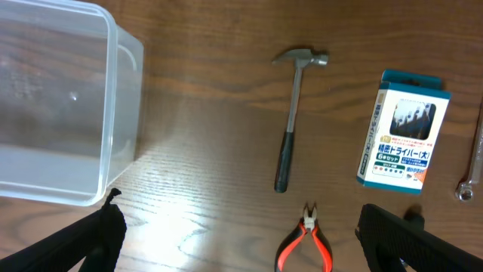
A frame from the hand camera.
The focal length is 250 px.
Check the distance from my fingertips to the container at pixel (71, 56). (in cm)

Around 32.9 centimeters to the container at pixel (71, 56).

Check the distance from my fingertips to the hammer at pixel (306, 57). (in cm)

Around 24.8 centimeters to the hammer at pixel (306, 57).

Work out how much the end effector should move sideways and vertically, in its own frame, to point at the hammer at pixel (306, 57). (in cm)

In the gripper frame, pointing the fingers straight at the hammer at pixel (306, 57) calls for a shift of 7.8 centimeters to the right and 3.4 centimeters up.

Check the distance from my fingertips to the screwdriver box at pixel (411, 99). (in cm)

Around 29.5 centimeters to the screwdriver box at pixel (411, 99).

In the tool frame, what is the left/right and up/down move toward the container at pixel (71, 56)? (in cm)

Aligning the claw with the container at pixel (71, 56) in the gripper frame takes 21.4 centimeters to the left and 3.4 centimeters up.

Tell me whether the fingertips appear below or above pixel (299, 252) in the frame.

In the frame, the fingertips are above pixel (299, 252).

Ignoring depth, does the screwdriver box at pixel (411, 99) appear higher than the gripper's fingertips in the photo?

Yes.

